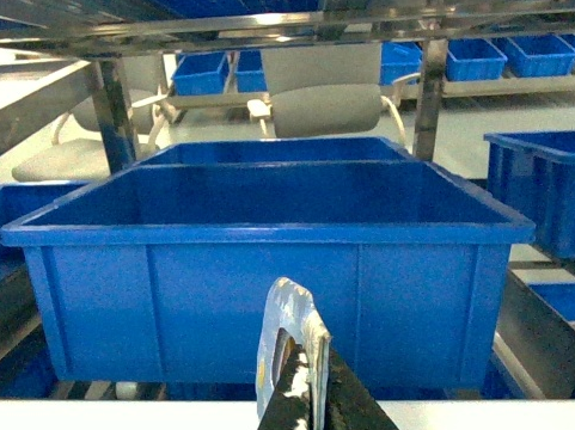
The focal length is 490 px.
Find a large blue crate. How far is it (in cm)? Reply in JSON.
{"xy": [156, 262], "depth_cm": 43.5}
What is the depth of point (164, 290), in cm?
44.6
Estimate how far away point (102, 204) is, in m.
0.624
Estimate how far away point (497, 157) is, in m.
0.960
